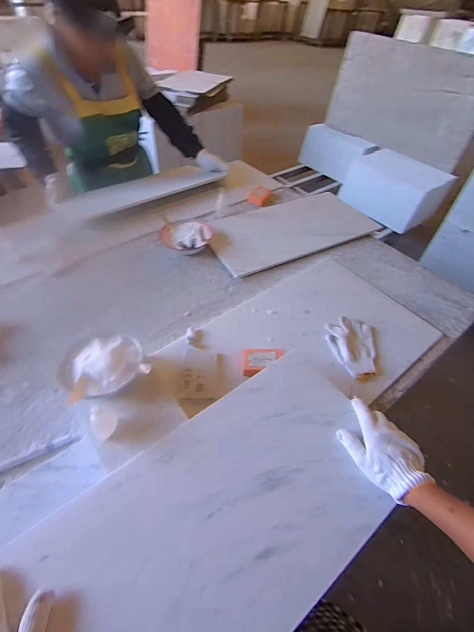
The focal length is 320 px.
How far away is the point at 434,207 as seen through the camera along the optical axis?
2.418 meters

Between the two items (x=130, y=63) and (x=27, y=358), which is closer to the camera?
(x=27, y=358)

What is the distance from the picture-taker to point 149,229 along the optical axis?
1.073 meters

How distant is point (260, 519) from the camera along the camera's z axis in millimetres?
469

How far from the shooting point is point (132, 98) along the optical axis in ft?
3.734

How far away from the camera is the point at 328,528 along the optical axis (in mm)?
467

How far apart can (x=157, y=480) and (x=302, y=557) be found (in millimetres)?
236

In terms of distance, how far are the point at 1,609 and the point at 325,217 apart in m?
1.219

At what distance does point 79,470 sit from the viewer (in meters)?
0.590

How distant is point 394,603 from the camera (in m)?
1.081

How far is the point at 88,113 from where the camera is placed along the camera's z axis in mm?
1114

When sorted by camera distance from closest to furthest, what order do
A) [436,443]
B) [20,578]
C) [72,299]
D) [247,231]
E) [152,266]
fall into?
1. [20,578]
2. [72,299]
3. [152,266]
4. [247,231]
5. [436,443]

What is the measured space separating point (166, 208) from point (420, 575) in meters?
1.571

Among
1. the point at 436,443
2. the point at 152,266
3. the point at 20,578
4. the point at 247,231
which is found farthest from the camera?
the point at 436,443

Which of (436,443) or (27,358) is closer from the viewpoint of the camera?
(27,358)

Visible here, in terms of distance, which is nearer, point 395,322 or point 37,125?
point 395,322

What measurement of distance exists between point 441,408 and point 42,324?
1681mm

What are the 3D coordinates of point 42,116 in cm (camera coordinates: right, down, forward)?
(-64.2, -66.3, 108.6)

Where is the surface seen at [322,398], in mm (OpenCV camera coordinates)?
(162, 155, 601)

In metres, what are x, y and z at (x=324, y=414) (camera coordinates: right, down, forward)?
(0.161, 0.179, 0.583)

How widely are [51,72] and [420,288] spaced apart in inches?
51.19

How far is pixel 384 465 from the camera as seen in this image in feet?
1.573

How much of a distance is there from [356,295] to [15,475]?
0.878 metres
